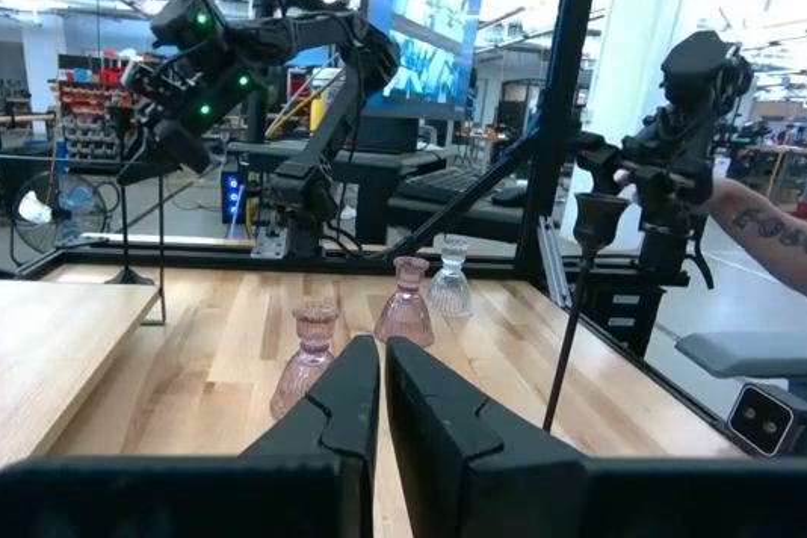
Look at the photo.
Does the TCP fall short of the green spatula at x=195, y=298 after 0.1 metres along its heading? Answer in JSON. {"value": null}
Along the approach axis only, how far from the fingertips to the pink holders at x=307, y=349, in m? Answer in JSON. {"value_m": 0.254}
